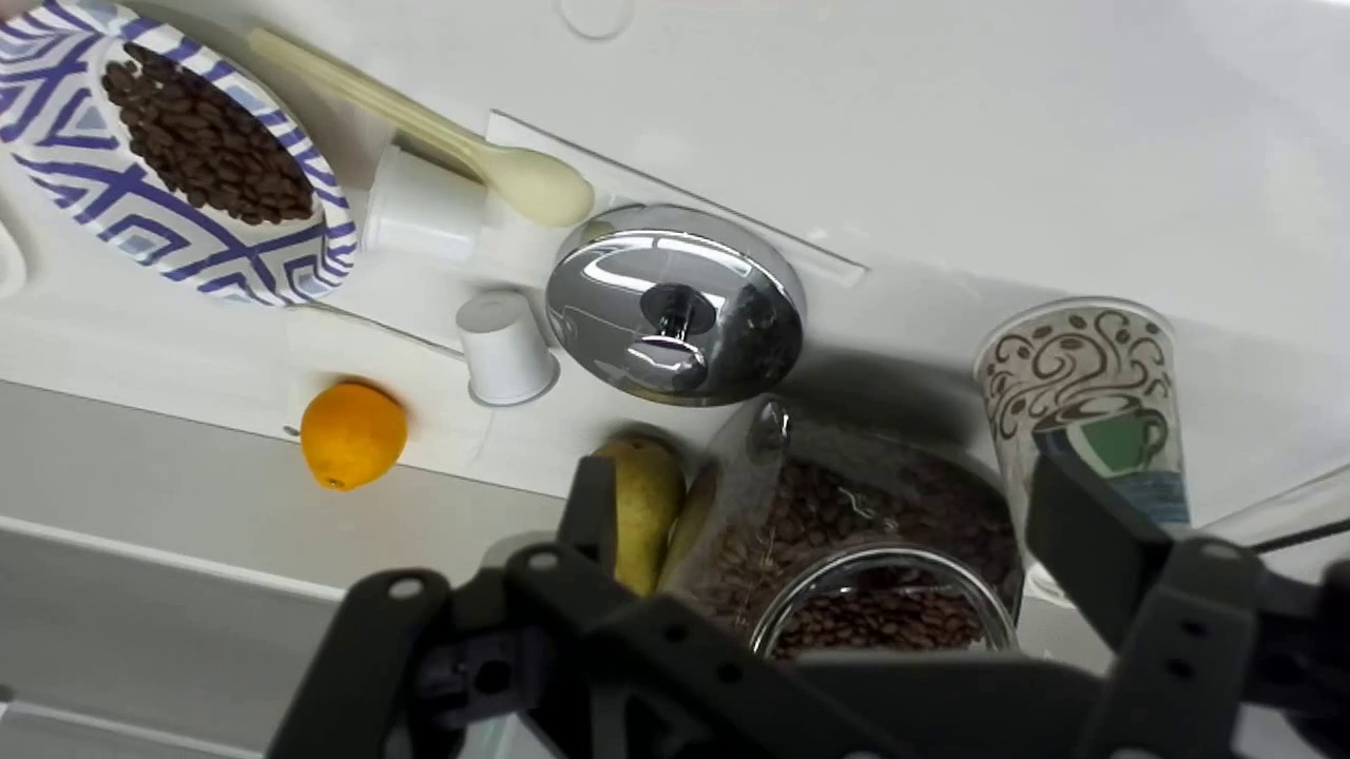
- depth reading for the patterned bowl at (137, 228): 0.369 metres
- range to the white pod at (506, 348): 0.388 metres
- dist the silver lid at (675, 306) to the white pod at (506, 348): 0.090 metres
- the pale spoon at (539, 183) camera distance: 0.335 metres
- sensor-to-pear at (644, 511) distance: 0.453 metres
